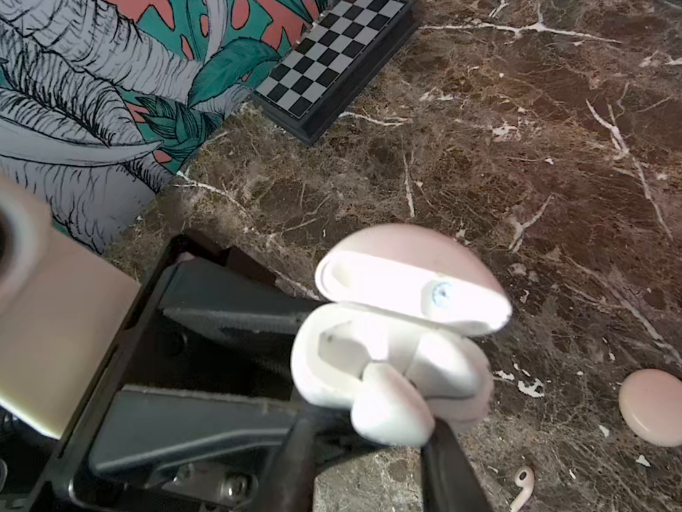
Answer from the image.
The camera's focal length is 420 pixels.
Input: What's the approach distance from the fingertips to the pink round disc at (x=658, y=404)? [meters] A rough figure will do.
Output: Approx. 0.15 meters
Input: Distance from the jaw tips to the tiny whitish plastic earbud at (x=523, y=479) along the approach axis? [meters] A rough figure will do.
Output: Approx. 0.14 meters
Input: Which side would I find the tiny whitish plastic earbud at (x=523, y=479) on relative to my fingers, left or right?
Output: Right
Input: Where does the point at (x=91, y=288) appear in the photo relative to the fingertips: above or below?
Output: Above
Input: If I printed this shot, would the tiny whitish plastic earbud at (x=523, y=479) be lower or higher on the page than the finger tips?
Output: Lower
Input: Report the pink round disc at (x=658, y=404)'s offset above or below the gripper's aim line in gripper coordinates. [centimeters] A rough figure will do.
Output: Down: 17 centimeters
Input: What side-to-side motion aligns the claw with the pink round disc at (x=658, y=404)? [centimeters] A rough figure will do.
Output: Right: 22 centimeters
